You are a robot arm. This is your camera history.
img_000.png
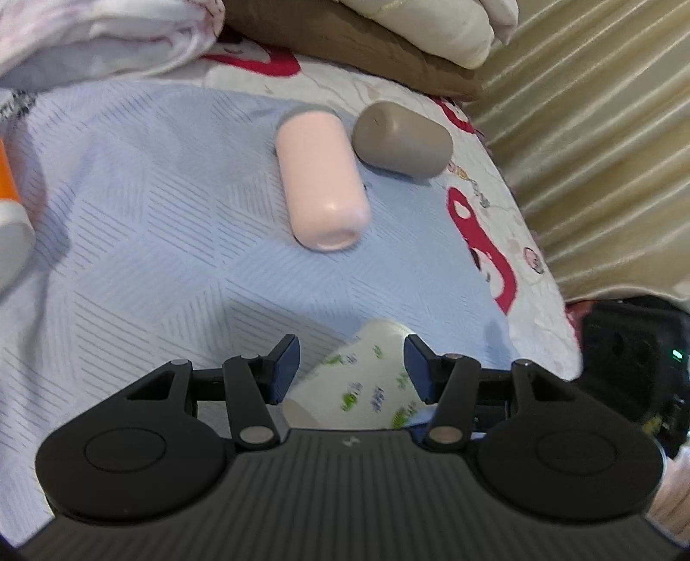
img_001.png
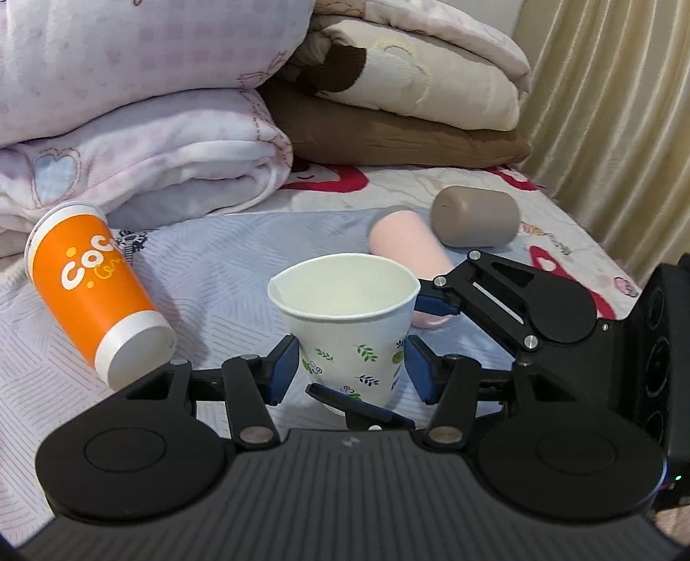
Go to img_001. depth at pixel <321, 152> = 47.9 cm.
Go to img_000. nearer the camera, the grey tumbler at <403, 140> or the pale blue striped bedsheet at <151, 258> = The pale blue striped bedsheet.
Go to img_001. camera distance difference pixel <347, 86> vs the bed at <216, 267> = 14.9 cm.
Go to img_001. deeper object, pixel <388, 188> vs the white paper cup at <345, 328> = Pixel <388, 188>.
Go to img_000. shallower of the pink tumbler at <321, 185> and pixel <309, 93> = The pink tumbler at <321, 185>.
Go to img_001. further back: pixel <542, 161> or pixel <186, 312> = Pixel <542, 161>.
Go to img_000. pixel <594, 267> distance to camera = 71.1 cm.
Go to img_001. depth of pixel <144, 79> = 21.4 cm.
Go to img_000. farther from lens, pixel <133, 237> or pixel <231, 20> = Pixel <231, 20>.
